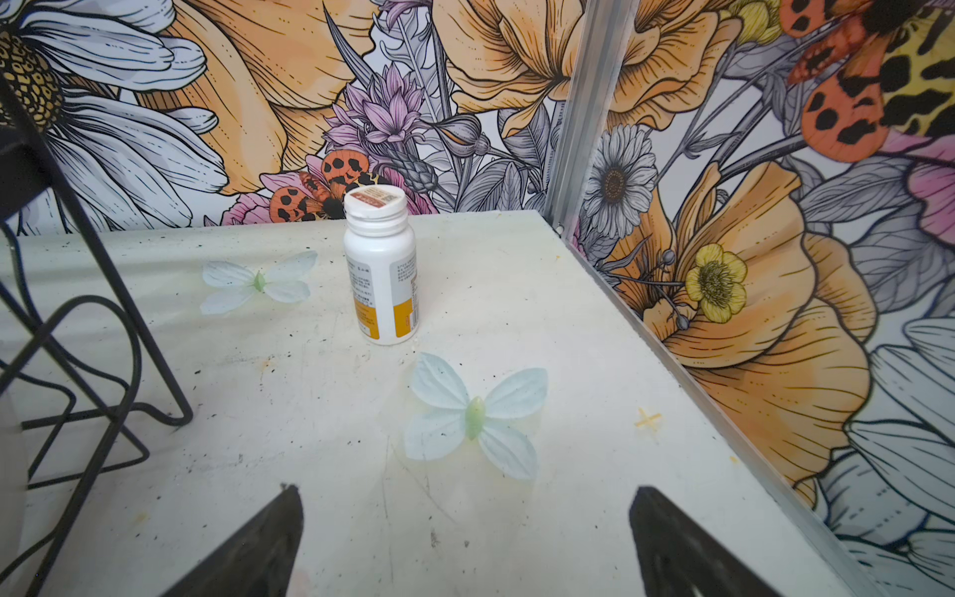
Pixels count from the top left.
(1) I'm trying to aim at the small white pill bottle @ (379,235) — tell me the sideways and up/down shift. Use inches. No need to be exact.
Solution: Left: 2 inches and up: 1 inch
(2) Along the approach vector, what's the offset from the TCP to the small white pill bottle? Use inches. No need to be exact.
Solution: Approx. 6 inches
